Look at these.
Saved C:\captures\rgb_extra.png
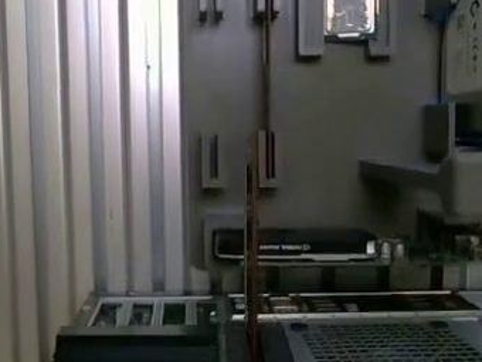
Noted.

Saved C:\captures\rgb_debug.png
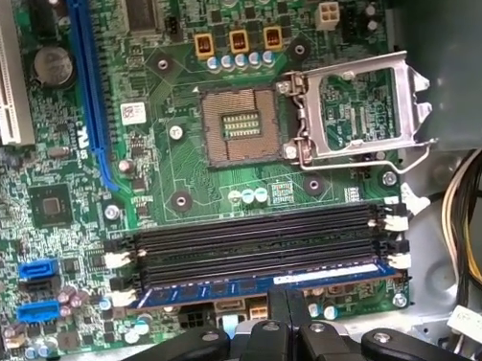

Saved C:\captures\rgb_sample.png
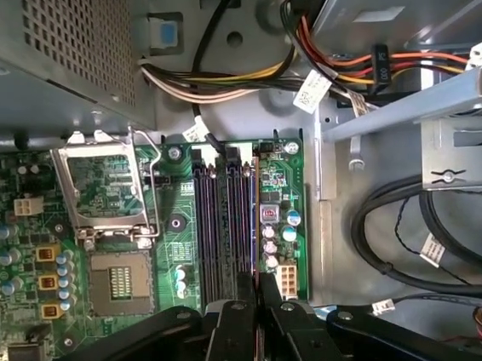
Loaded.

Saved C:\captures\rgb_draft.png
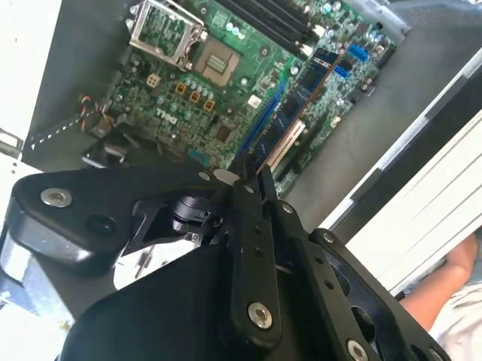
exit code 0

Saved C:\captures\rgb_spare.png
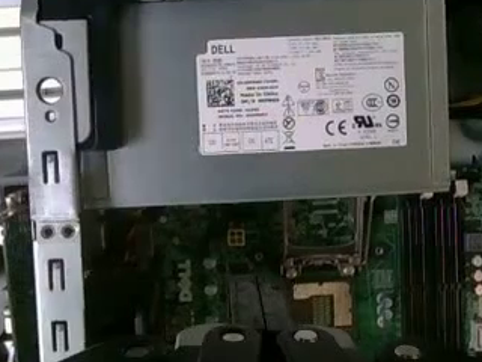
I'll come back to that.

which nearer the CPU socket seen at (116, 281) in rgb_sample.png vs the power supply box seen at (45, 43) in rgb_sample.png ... The power supply box.
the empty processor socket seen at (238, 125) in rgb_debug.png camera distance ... 21cm.
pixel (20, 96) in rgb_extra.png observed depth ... 37cm.
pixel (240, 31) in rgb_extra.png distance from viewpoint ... 37cm.
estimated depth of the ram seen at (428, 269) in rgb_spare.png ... 38cm.
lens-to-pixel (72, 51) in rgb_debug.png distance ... 20cm.
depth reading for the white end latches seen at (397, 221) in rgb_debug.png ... 19cm.
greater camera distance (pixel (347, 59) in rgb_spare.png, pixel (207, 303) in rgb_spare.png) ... Pixel (207, 303) in rgb_spare.png.
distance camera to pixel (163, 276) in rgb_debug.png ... 21cm.
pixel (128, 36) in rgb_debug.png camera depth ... 21cm.
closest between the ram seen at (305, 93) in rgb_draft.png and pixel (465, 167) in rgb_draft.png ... The ram seen at (305, 93) in rgb_draft.png.
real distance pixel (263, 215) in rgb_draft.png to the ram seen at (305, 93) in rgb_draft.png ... 6cm.
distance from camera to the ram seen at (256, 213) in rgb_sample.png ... 20cm.
